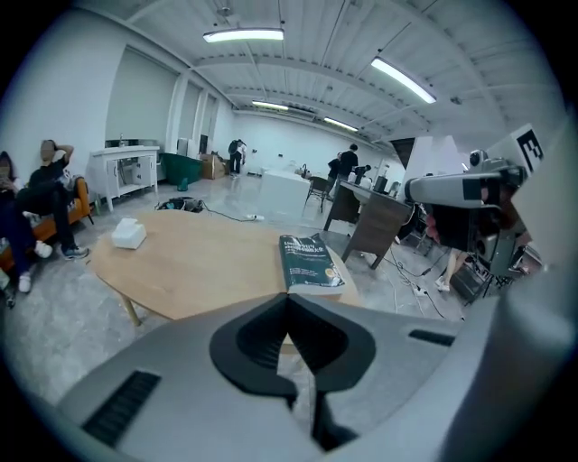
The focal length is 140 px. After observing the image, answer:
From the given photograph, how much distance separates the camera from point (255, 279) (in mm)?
375

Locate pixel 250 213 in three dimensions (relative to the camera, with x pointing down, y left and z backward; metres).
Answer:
(-0.213, 0.527, -1.911)

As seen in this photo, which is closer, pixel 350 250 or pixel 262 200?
pixel 350 250

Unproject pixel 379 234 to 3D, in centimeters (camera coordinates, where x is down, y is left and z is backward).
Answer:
(5.6, -86.4, -113.1)

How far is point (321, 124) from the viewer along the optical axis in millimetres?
4238

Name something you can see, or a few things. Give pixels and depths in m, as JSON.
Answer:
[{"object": "book", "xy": [310, 263], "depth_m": 0.431}, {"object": "tabletop", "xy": [199, 261], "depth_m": 0.374}]

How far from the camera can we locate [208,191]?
7.739 ft

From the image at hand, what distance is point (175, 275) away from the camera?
0.985 feet

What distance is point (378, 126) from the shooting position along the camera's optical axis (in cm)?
327.4

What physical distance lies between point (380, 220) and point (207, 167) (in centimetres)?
404.0

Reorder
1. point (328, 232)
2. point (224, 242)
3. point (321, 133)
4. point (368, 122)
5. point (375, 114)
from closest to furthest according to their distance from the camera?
point (224, 242) < point (328, 232) < point (375, 114) < point (368, 122) < point (321, 133)

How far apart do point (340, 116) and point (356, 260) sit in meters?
4.33

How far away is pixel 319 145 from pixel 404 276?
16.417 feet

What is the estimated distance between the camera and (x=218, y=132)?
378.2cm

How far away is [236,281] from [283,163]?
5.29 metres

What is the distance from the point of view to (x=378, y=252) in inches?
48.15

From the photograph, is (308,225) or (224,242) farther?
(308,225)

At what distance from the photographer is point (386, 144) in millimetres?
4336
